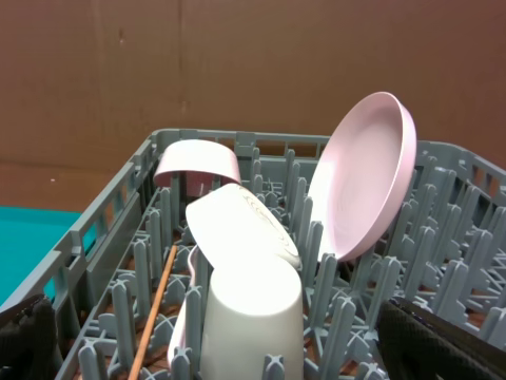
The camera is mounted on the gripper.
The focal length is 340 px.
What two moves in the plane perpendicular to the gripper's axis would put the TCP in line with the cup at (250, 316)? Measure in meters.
The gripper should go 0.02 m right and 0.07 m down.

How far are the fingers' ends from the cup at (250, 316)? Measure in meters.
That's about 0.11 m.

